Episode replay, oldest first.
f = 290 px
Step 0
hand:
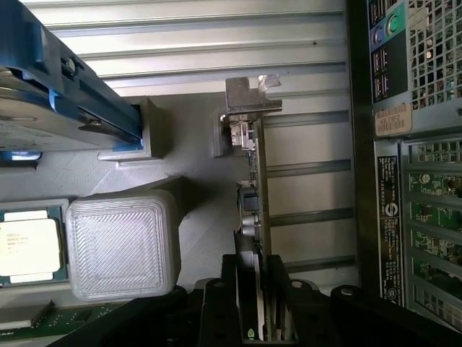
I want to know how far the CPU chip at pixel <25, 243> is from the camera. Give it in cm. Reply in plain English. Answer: Looks like 19.3 cm.
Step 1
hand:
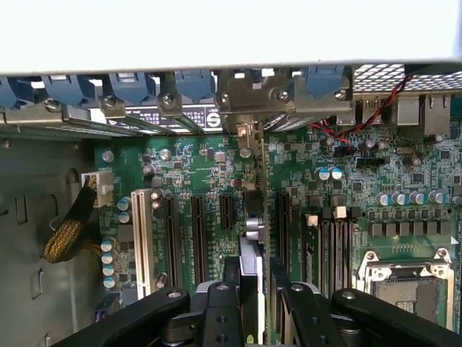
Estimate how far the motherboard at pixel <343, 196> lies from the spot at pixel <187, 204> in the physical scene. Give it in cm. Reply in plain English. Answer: Roughly 11.5 cm.
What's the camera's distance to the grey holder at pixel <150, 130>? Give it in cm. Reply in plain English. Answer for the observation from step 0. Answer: 17.9 cm or so.
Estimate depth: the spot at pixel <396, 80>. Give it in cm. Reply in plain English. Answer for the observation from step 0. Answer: The camera is 18.1 cm from the spot at pixel <396, 80>.
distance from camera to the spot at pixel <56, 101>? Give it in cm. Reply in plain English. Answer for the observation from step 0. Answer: It's about 8.2 cm away.
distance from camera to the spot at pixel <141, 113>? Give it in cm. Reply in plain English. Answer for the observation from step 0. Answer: It's about 17.4 cm away.
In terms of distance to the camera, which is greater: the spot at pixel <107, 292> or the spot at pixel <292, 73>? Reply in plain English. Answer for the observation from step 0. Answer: The spot at pixel <292, 73> sits farther back.
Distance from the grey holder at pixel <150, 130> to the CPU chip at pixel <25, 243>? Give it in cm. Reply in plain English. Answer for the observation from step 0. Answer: ~11.9 cm
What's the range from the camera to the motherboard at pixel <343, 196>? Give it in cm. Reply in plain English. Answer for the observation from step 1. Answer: Roughly 21.4 cm from the viewpoint.
